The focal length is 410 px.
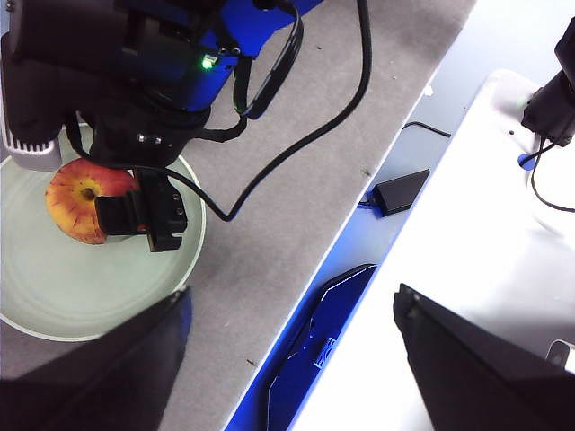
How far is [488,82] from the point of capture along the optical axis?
465 millimetres

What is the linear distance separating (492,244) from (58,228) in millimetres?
416

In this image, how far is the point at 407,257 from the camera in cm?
39.7

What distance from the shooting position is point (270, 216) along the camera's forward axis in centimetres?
40.3

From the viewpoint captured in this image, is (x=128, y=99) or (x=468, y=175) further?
(x=468, y=175)

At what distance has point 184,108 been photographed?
239 mm

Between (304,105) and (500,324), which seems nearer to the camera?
(500,324)

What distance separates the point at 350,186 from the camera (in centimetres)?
42.0

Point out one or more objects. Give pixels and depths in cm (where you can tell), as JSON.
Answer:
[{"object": "plate", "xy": [54, 287], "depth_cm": 36.0}, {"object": "black power adapter", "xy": [400, 190]}, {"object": "apple", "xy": [76, 202], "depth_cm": 33.1}]

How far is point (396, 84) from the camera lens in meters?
0.464

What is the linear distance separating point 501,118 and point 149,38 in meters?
0.394

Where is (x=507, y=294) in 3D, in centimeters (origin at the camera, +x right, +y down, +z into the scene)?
(20.6, 7.7, 39.7)

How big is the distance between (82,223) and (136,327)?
0.271m

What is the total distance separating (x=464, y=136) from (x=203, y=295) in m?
0.317

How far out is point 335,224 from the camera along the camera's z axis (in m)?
0.406

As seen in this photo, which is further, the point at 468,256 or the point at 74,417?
the point at 468,256

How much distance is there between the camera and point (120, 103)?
0.224 meters

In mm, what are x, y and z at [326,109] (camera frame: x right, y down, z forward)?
(35, -117, 446)
